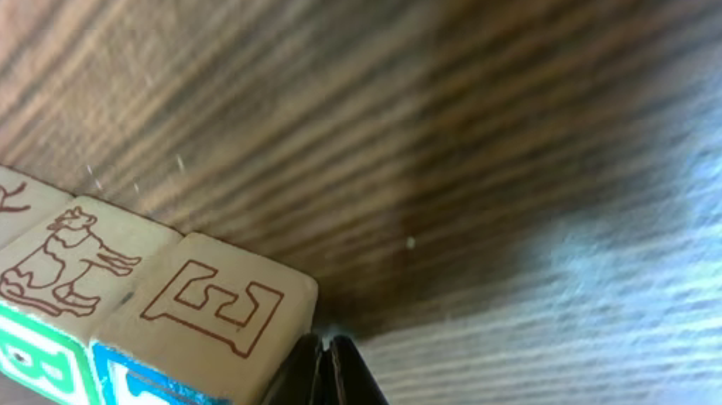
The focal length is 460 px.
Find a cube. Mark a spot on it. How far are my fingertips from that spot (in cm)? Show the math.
Where the fingertips would meet: pixel (320, 359), depth ≈ 9.5 cm
Cube: pixel (40, 294), depth ≈ 8.5 cm
Ahead = object depth − fingertip depth = 8.5 − 9.5 = -1.0 cm
Right of the fingertips ≈ -5.2 cm
Down from the fingertips ≈ -1.6 cm
Total distance = √(ahead² + right² + down²) = √((-1.0)² + (-5.2)² + (-1.6)²) = 5.5 cm
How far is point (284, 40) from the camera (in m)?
0.068
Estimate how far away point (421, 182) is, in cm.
7.2
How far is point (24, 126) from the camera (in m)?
0.100
